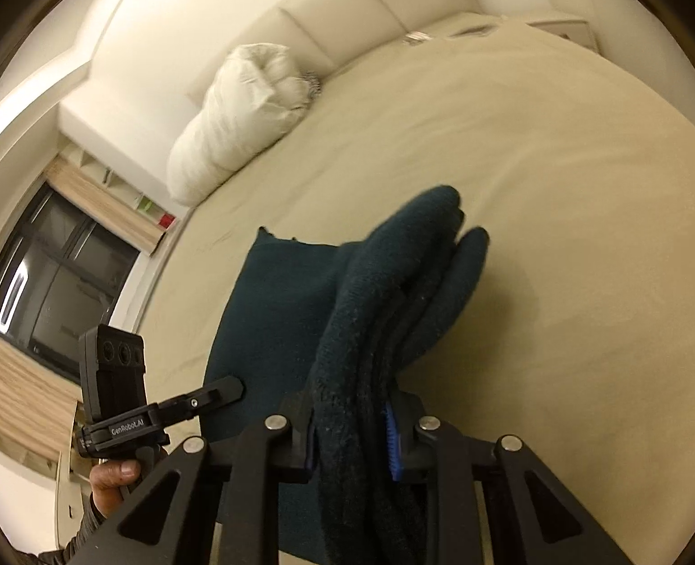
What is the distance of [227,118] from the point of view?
934mm

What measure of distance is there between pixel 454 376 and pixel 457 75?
25.00 inches

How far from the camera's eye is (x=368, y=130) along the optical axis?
557 mm

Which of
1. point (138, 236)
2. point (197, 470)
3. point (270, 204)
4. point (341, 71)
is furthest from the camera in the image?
point (138, 236)

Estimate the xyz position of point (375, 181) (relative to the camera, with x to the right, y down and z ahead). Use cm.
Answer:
(4.5, -16.5, 42.9)

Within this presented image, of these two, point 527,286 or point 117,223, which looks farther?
point 117,223

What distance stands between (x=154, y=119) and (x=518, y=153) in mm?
2595

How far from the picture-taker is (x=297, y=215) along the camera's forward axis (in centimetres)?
53.7

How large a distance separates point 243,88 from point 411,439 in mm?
1239

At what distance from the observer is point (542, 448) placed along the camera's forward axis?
132 millimetres

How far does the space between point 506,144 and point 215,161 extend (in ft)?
3.947

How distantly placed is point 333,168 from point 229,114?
0.746 metres

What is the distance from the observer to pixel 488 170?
0.966ft

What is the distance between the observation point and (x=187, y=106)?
5.141 ft

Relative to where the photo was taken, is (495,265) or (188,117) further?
(188,117)

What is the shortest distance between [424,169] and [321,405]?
37.2 cm

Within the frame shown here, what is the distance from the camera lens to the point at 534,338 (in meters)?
0.180

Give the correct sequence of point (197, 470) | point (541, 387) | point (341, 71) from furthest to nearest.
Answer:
point (341, 71) → point (541, 387) → point (197, 470)

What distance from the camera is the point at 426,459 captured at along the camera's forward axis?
0.202 feet

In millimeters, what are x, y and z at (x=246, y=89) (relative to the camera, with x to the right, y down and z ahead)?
(-406, -788, 868)

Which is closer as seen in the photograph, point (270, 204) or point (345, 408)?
point (345, 408)

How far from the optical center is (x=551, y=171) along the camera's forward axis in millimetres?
235

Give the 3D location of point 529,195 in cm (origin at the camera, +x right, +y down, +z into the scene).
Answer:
(19.5, -9.6, 24.2)
